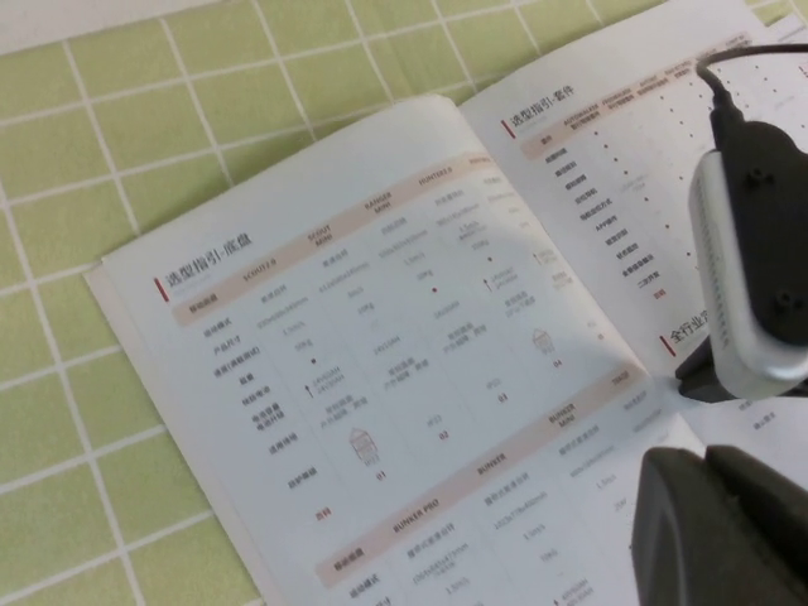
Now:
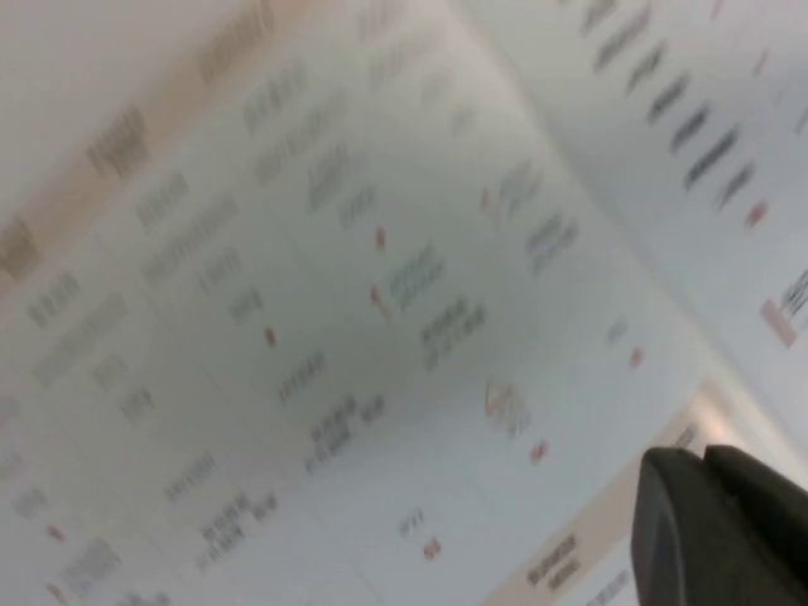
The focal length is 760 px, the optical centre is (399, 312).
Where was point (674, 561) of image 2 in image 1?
on the gripper
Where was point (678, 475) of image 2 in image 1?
on the gripper
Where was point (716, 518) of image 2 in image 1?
on the gripper
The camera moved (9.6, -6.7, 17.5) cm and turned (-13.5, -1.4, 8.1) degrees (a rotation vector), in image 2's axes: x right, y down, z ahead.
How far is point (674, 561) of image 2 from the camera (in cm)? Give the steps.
In image 1: it moves with the camera, so can't triangulate
Depth by eye ≈ 9.2 cm
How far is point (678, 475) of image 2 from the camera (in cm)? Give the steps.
In image 1: it moves with the camera, so can't triangulate
Depth by eye ≈ 10.0 cm
